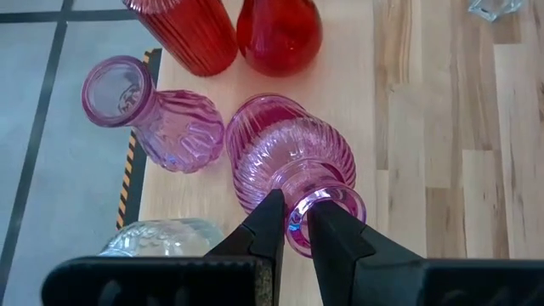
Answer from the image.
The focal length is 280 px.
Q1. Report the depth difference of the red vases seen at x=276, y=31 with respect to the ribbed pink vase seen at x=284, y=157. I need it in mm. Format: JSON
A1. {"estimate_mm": 68}

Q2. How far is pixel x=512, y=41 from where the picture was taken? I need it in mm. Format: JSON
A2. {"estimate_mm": 357}

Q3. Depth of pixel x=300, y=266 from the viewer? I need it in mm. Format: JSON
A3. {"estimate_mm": 208}

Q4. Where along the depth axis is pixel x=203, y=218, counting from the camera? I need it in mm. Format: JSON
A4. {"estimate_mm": 224}

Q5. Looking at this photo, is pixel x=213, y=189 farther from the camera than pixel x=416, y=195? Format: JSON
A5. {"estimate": false}

